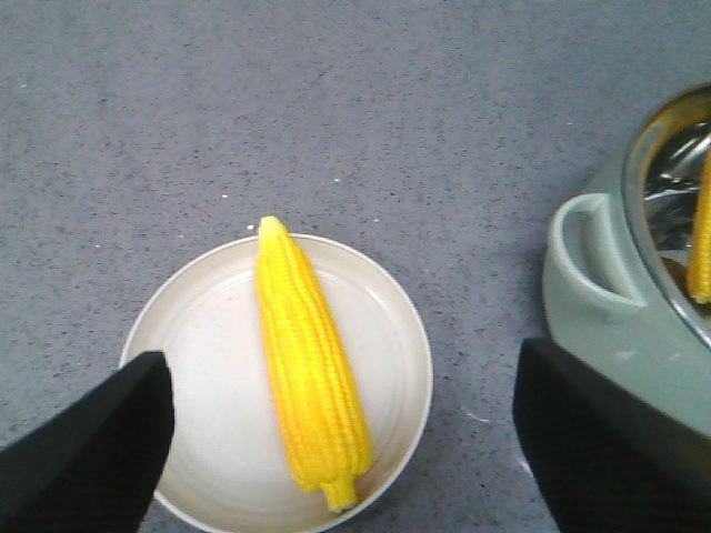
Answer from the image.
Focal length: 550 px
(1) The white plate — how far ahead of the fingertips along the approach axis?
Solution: 0.151 m
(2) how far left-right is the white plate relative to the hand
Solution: 0.066 m to the left
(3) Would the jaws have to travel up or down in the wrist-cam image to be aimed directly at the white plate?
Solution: Down
